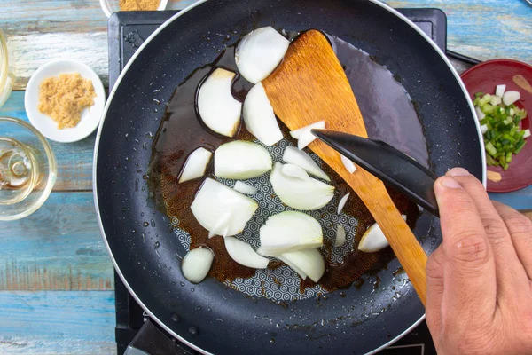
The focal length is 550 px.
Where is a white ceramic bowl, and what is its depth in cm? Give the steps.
Pixel: (47, 121)
Opposite edges: (46, 63), (80, 139)
Size in pixels = sqrt((80 - 46)**2 + (139 - 63)**2) = 83 px
Real size ~ 6.5 cm
Distance = focal length * real size / size in pixels = 550 * 6.5 / 83 = 43.1 cm
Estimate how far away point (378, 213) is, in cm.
40.5
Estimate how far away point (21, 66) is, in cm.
45.0
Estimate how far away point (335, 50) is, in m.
0.42
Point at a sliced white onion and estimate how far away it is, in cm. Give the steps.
Pixel: (219, 103)
Opposite edges: (215, 70), (224, 135)
Size in pixels = sqrt((224 - 215)**2 + (135 - 70)**2) = 66 px
Real size ~ 4.9 cm
Distance = focal length * real size / size in pixels = 550 * 4.9 / 66 = 40.8 cm
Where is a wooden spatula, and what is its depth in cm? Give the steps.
Pixel: (340, 110)
Opposite edges: (292, 43), (425, 299)
Size in pixels = sqrt((425 - 292)**2 + (299 - 43)**2) = 288 px
Real size ~ 21.5 cm
Distance = focal length * real size / size in pixels = 550 * 21.5 / 288 = 41.1 cm
